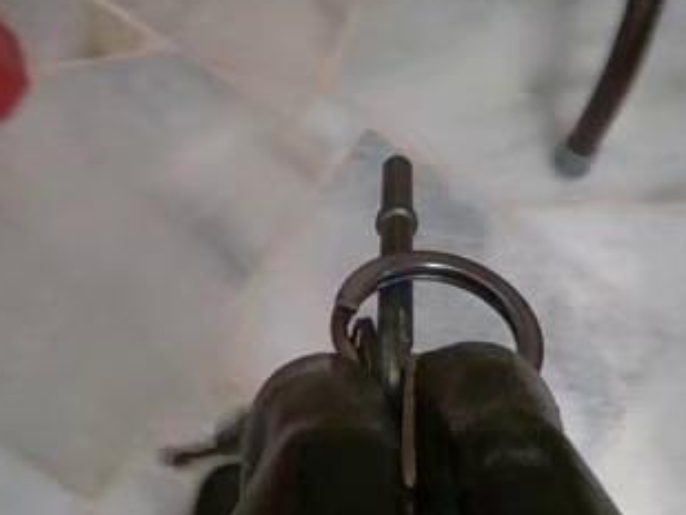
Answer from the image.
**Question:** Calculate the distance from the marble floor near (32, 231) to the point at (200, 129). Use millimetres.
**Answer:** roughly 145 mm

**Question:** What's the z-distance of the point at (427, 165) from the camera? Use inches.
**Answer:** It's 26.0 in away.

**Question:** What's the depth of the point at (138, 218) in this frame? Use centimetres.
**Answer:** Approximately 65.8 cm.

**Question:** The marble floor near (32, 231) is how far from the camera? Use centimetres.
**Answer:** Approximately 65.7 cm.

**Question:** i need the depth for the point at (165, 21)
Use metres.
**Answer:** I'd estimate 0.674 m.

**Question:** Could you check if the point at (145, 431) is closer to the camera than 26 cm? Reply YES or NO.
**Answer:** NO

